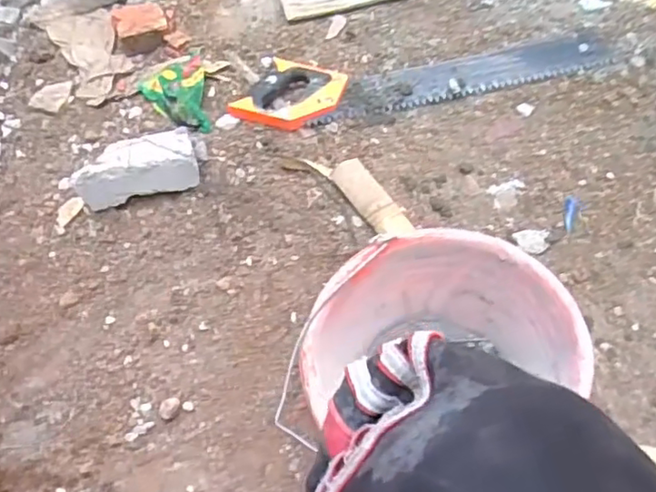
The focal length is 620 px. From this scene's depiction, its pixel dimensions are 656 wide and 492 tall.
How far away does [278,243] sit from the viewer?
75.8 centimetres

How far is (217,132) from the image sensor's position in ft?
2.759

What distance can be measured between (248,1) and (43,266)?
0.512 m

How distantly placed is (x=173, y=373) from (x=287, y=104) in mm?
399

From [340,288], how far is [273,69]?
0.446 metres

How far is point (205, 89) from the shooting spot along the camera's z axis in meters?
0.881

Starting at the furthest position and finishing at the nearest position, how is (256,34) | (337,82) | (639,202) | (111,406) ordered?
(256,34) > (337,82) > (639,202) > (111,406)

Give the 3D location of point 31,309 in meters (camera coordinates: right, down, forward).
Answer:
(-0.352, 0.075, 0.731)

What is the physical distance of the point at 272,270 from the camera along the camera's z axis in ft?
2.447

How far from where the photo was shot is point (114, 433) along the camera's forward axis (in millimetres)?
658

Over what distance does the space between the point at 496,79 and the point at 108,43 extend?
572 mm

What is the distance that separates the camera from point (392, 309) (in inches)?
25.72

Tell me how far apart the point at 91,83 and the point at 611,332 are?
76.2cm

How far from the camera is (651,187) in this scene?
77.0cm

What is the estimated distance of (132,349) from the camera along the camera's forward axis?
70.8cm

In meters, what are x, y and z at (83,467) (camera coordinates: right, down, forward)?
(-0.255, 0.231, 0.640)

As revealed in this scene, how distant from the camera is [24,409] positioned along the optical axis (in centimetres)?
68.1

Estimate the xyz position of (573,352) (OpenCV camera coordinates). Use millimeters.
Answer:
(208, 90, 520)

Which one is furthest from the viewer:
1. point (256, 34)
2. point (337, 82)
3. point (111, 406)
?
point (256, 34)

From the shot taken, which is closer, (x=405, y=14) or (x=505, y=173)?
(x=505, y=173)

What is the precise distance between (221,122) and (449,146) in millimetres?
312

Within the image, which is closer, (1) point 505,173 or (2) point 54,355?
(2) point 54,355

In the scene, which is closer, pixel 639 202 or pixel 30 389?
pixel 30 389
